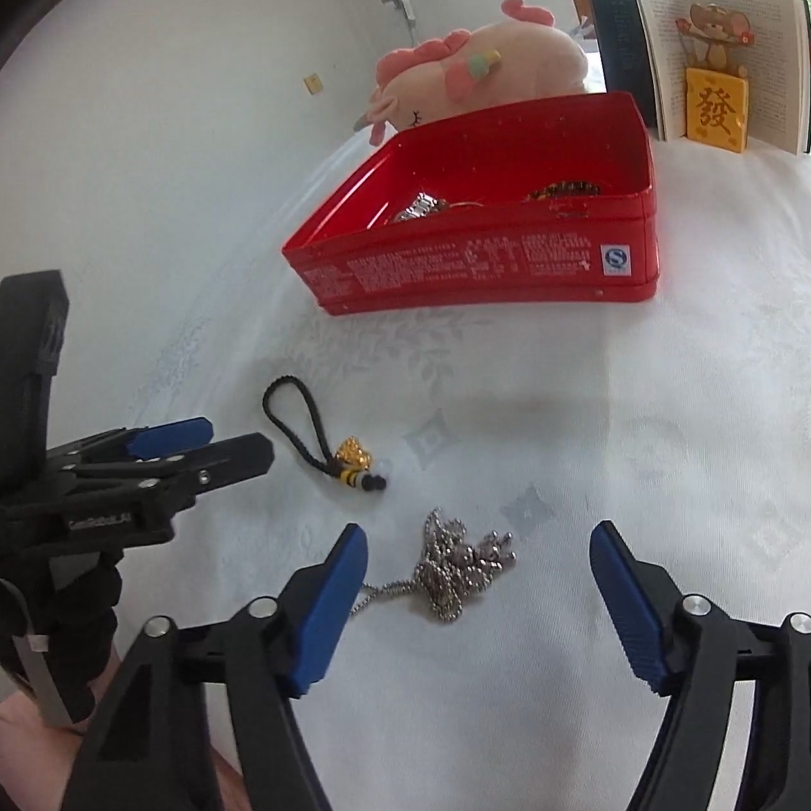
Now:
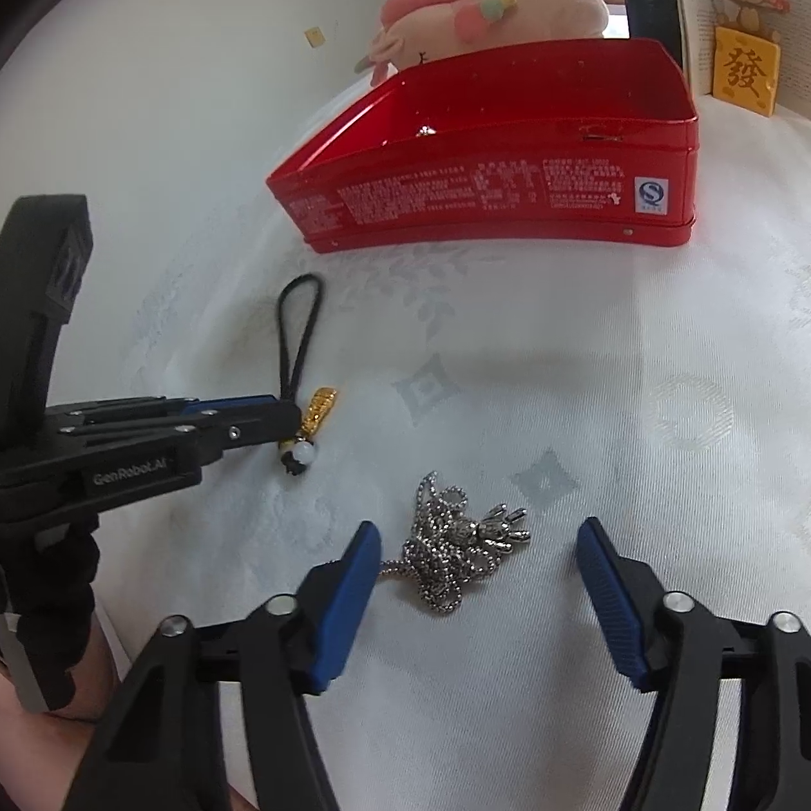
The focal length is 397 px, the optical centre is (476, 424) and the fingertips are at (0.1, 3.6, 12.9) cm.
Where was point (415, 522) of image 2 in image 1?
[424, 548]
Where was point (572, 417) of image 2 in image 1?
[551, 457]
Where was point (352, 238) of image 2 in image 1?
[361, 302]
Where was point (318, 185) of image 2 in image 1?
[329, 257]
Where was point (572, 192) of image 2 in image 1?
[549, 262]
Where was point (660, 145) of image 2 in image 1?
[620, 216]
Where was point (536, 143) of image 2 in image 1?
[515, 221]
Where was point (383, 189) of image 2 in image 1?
[387, 262]
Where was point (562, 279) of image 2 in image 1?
[542, 339]
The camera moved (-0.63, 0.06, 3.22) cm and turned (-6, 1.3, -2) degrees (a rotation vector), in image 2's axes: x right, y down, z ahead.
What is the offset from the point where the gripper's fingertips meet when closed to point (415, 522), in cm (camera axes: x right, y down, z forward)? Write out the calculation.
In image 1: (424, 548)
Lens distortion: too large to triangulate
Depth: about 14.0 cm
Right of the camera: about -2.2 cm
Down from the camera: about 3.6 cm
From the fingertips = (right, down, depth) - fingertips = (-2.2, 3.6, 14.0) - (0.1, 3.6, 12.9) = (-2.3, 0.0, 1.1) cm
Would the fingertips close on that exact spot? maybe
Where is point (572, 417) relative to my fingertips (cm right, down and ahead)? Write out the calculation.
In image 1: (551, 457)
Lens distortion: small
Without the rotation = (551, 457) rotated by (6, -1.3, 2) degrees = (541, 418)
Disparity in x = 541 - 572 = -31 px
Pixels from centre = 541 - 476 = 65 px
Depth = (focal length * move right - pixels from centre * move ahead) / disparity = (397 * (-0.63) - 65 * 3.22) / (-31) = (-250.11 - 209.3) / (-31) = -459.41 / (-31) = 14.8 cm
Right of the camera = (x - centre x) * depth / focal length = (572 - 476) * 14.8 / 397 = 3.6 cm
Down from the camera = (y - centre y) * depth / focal length = (417 - 424) * 14.8 / 397 = -0.3 cm
From the fingertips = (right, down, depth) - fingertips = (3.6, -0.3, 14.8) - (0.1, 3.6, 12.9) = (3.5, -3.9, 1.9) cm
Would the fingertips close on that exact spot? no
